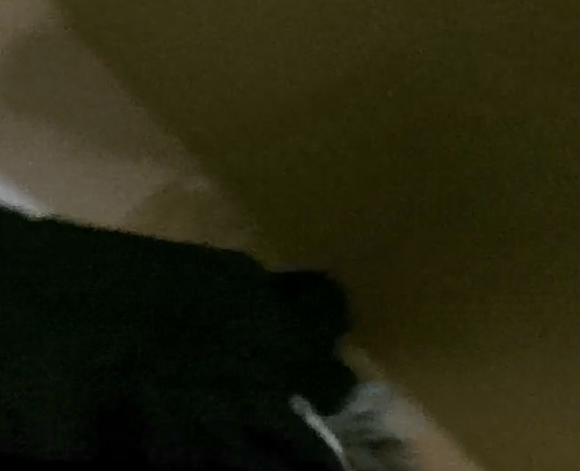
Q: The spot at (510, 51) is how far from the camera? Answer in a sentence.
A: The z-distance from the camera to the spot at (510, 51) is 17.4cm.
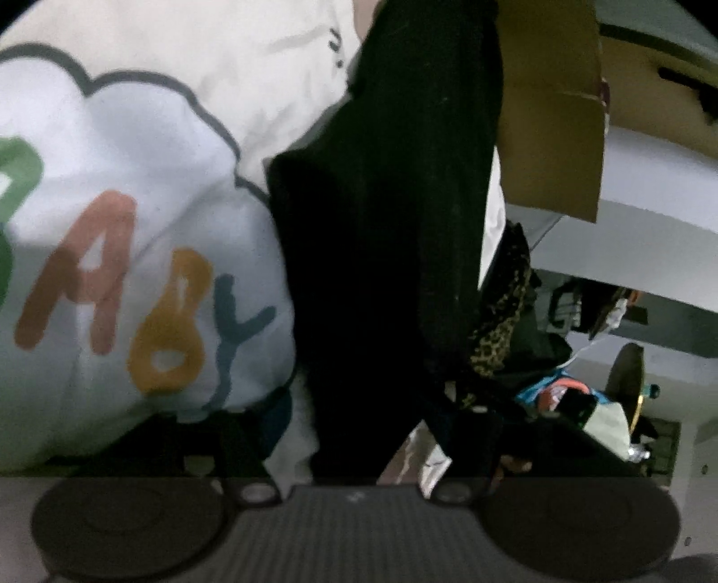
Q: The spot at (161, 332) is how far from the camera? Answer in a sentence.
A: The z-distance from the camera to the spot at (161, 332) is 8.5cm.
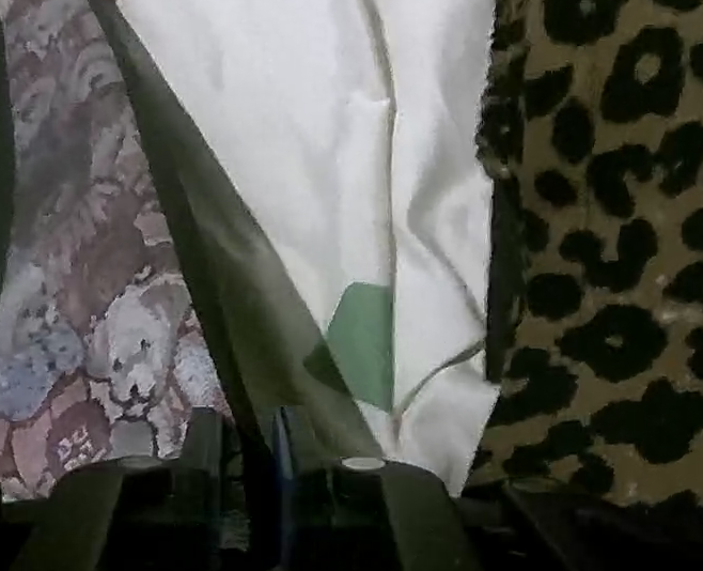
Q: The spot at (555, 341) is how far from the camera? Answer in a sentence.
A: The z-distance from the camera to the spot at (555, 341) is 21.9cm.
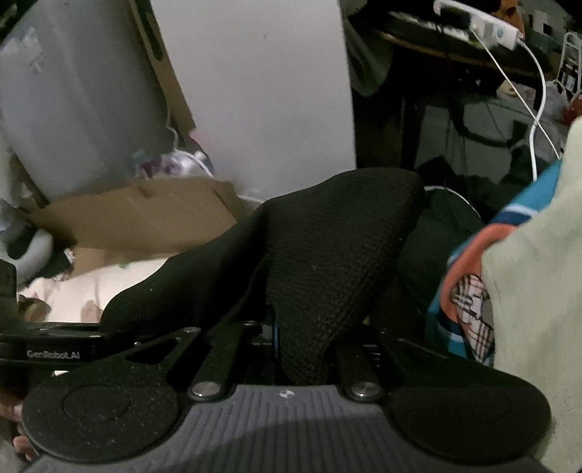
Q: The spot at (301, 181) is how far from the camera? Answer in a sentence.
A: The z-distance from the camera to the spot at (301, 181) is 45.0cm.
